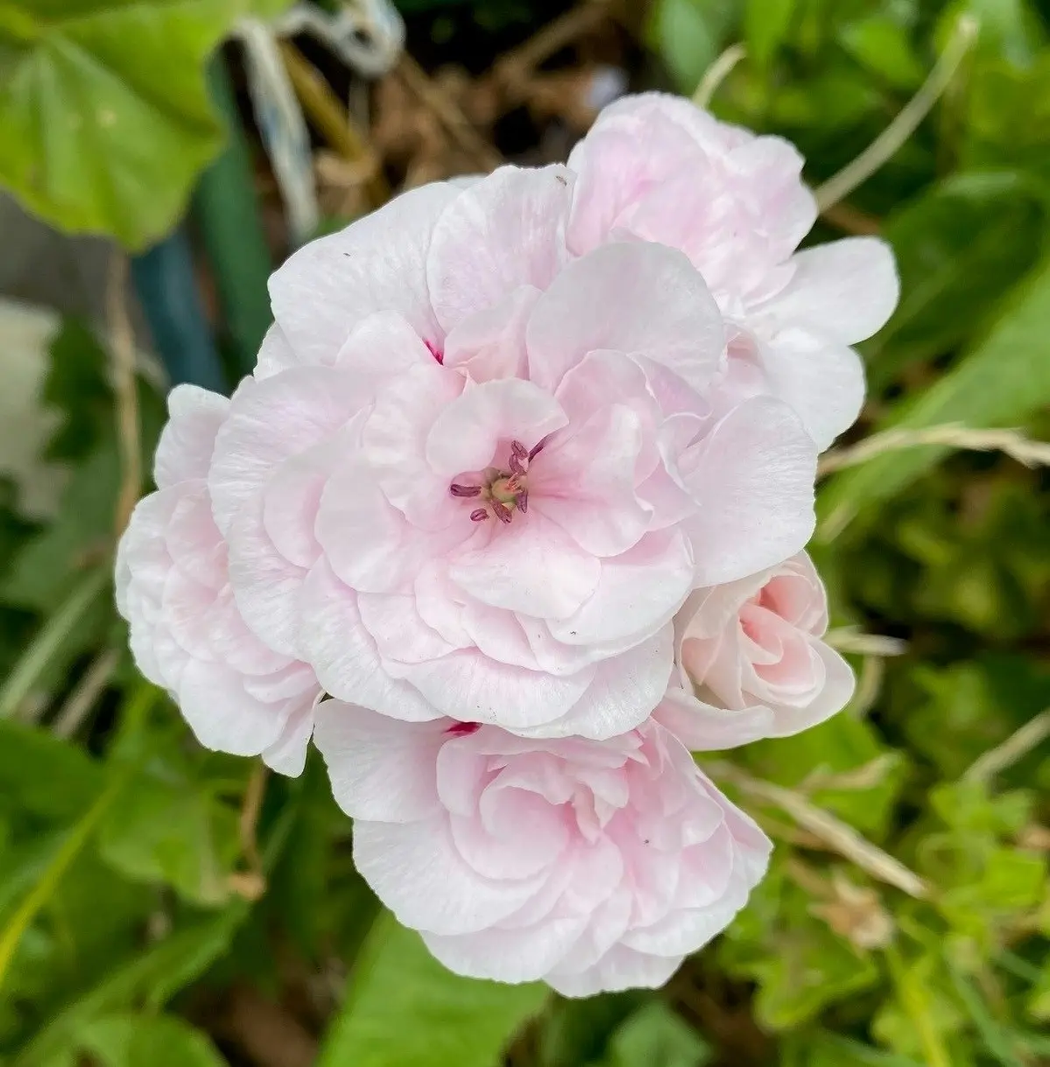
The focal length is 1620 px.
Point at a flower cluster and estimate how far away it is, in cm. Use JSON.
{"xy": [527, 537], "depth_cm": 13.5}
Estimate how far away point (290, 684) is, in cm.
13.2
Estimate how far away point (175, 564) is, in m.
0.138
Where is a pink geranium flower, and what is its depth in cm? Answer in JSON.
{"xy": [494, 462], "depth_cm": 13.5}
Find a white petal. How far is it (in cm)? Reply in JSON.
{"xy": [628, 315], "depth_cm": 12.8}
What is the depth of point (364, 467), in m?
0.127
